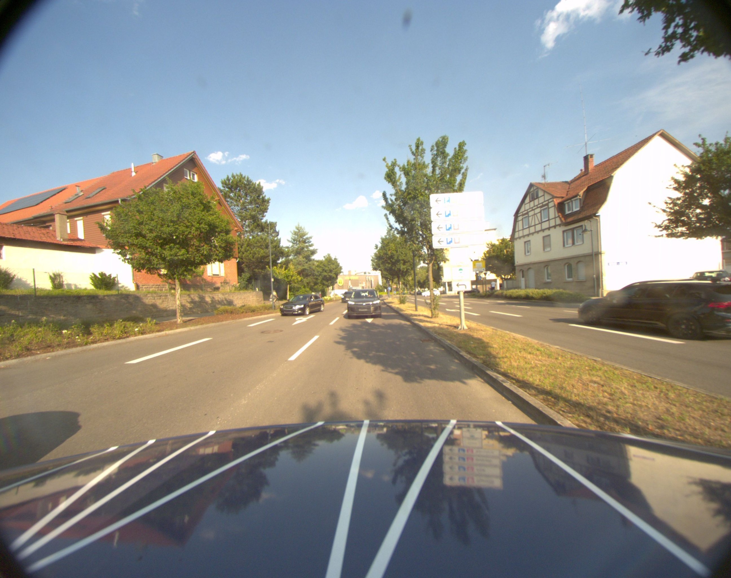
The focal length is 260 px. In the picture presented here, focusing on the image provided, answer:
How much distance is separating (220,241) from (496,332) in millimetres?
13109

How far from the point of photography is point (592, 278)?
20629 mm

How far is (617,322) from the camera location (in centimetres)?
811

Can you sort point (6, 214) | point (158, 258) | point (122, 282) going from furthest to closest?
point (6, 214)
point (122, 282)
point (158, 258)

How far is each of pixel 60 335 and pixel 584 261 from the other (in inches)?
1229

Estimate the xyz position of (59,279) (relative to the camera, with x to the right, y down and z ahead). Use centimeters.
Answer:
(-1816, -73, 1517)

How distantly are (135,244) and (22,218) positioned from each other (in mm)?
25296

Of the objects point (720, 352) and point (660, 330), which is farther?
point (660, 330)

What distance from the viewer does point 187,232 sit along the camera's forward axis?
11634 mm

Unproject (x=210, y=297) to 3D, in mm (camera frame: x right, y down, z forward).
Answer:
(-13152, 504, 21581)

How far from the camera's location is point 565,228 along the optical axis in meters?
23.0

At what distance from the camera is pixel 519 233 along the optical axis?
29.7m

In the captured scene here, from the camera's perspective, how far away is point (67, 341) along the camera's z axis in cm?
744

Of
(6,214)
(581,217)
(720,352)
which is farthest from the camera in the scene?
(6,214)

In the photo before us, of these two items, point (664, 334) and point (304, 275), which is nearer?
point (664, 334)

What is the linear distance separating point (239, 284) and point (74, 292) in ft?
45.5

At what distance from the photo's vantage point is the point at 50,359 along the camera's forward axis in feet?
22.5

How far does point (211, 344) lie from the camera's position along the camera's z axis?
28.7 feet

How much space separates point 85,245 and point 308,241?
2478 cm

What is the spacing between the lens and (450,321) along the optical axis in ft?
36.5

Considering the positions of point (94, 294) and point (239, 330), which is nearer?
point (239, 330)

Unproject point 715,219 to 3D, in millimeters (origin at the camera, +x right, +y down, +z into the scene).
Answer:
(15121, -3124, 11135)

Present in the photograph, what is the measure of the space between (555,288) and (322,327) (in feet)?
78.6
